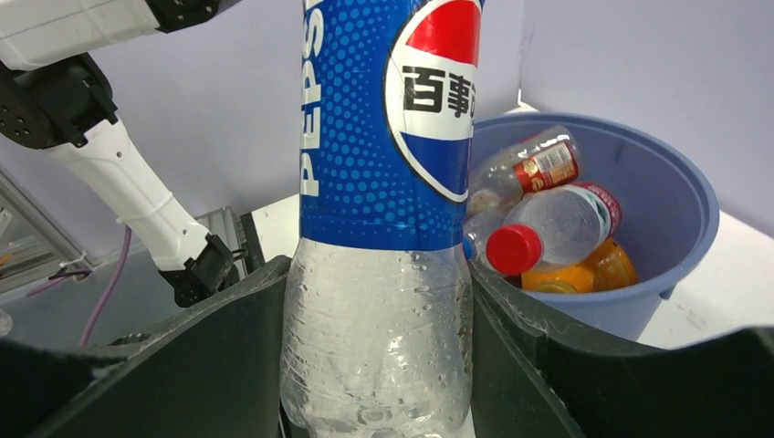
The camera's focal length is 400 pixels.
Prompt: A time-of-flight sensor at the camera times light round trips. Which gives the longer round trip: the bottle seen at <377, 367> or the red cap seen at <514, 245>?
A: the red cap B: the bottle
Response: A

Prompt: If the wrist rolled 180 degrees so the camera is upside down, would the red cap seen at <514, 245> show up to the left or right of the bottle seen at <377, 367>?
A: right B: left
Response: B

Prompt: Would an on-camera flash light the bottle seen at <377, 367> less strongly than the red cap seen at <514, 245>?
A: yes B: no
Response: B

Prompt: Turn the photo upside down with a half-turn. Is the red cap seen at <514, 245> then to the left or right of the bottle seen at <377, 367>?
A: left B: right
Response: A

